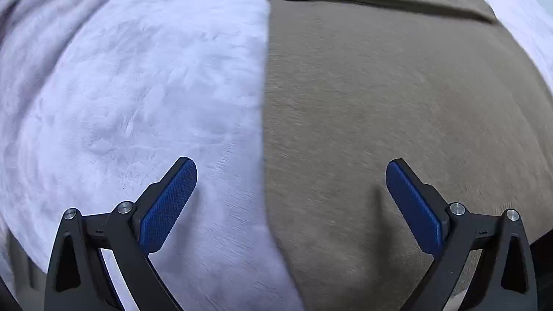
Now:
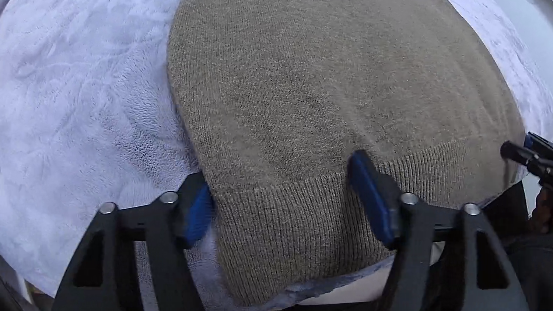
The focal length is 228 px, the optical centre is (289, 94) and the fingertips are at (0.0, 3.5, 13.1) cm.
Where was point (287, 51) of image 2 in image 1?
[378, 140]
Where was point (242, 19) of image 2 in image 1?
[331, 103]
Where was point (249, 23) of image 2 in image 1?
[339, 107]
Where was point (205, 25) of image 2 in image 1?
[297, 113]
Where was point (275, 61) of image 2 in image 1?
[369, 153]
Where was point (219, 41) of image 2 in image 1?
[313, 131]
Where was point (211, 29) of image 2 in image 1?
[303, 117]
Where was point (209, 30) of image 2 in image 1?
[301, 118]
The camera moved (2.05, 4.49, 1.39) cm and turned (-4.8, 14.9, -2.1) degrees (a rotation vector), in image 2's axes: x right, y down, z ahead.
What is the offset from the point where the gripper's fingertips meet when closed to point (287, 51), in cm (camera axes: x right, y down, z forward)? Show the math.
In image 1: (378, 140)
Lens distortion: small
Without the rotation = (378, 140) rotated by (4.8, -14.9, 2.1) degrees = (313, 120)
Shift in y = 120 − 51 = 69 px
Pixels from centre = 120 − 94 = 26 px
Depth = (focal length × move down − pixels from centre × move ahead) ÷ shift = (228 × 4.49 − 26 × 1.39) ÷ 69 = (1023.72 − 36.14) ÷ 69 = 987.58 ÷ 69 = 14.3 cm
Right of the camera = (x − centre x) × depth ÷ focal length = (287 − 289) × 14.3 ÷ 228 = -0.1 cm
Down from the camera = (y − centre y) × depth ÷ focal length = (51 − 94) × 14.3 ÷ 228 = -2.7 cm
Offset = (right, down, depth) − fingertips = (-0.1, -2.7, 14.3) − (0.0, 3.5, 13.1) = (-0.1, -6.2, 1.2) cm
Between the fingers? no
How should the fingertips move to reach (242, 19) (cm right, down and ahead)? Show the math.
In image 1: (331, 103)
Lens distortion: small
Without the rotation = (331, 103) rotated by (4.8, -14.9, 2.1) degrees = (271, 84)
Shift in y = 84 − 19 = 65 px
Pixels from centre = 84 − 94 = -10 px
Depth = (focal length × move down − pixels from centre × move ahead) ÷ shift = (228 × 4.49 − (-10) × 1.39) ÷ 65 = (1023.72 − (-13.9)) ÷ 65 = 1037.62 ÷ 65 = 16.0 cm
Right of the camera ≈ -3.4 cm
Down from the camera ≈ -5.6 cm
Offset = (right, down, depth) − fingertips = (-3.4, -5.6, 16.0) − (0.0, 3.5, 13.1) = (-3.4, -9.1, 2.9) cm
Between the fingers? no
